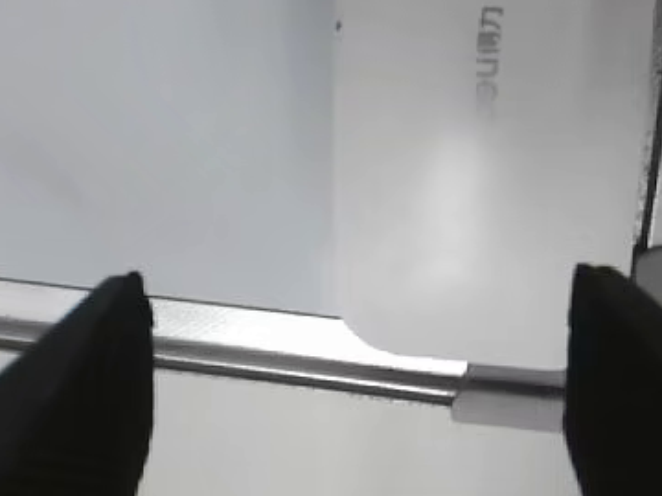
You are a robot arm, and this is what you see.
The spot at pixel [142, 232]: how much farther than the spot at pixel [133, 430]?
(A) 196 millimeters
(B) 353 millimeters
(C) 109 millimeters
C
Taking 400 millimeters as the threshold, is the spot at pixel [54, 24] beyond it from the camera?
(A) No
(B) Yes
A
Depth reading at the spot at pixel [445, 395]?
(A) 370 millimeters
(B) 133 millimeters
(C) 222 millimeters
C
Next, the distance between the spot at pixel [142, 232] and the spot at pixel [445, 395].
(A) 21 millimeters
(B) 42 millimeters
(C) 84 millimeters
C
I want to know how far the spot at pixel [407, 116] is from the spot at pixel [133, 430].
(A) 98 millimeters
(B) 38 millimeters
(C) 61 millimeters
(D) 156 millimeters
A
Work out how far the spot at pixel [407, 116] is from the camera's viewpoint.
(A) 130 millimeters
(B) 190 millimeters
B
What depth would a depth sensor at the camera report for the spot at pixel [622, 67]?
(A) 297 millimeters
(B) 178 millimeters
B
